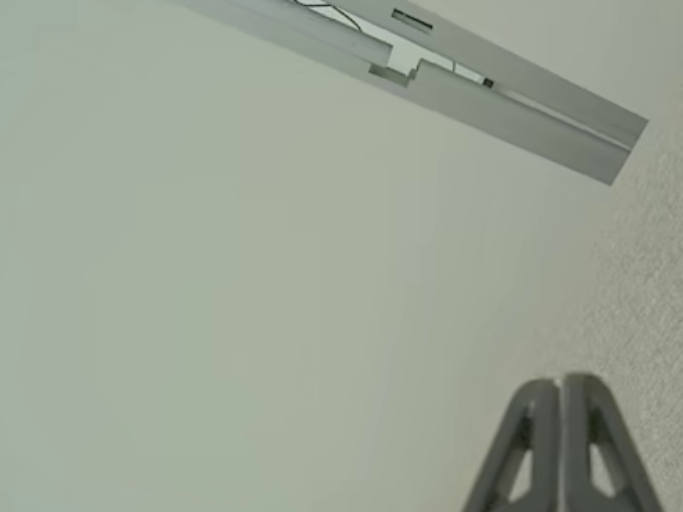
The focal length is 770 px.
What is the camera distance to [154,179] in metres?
0.812

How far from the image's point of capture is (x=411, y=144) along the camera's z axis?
2.475 ft

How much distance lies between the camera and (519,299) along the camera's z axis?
2.682 feet

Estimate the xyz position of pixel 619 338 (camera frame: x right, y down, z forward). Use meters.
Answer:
(0.125, 0.037, 0.335)

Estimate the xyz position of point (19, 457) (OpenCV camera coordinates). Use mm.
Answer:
(-383, 249, 1030)

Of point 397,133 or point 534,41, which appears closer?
point 534,41

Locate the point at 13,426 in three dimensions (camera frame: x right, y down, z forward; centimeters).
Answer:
(-37.8, 20.4, 100.3)

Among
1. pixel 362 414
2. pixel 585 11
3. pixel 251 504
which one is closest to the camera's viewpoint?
pixel 585 11

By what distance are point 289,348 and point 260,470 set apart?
0.198 m

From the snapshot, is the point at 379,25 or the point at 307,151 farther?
the point at 307,151

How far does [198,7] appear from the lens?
723 mm

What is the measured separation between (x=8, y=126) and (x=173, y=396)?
0.334 metres

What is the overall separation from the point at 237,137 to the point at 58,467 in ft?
1.680

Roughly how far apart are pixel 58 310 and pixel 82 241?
0.095 meters

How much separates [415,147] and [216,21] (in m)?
0.199

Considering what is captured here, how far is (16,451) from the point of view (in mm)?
1024

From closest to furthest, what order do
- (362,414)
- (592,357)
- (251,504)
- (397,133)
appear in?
(592,357), (397,133), (362,414), (251,504)

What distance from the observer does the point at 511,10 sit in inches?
26.71

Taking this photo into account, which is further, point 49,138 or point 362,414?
point 362,414

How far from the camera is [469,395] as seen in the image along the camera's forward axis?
89.1cm

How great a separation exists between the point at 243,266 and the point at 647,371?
59.6cm

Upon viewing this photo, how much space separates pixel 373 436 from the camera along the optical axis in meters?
0.949

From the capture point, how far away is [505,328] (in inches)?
32.99
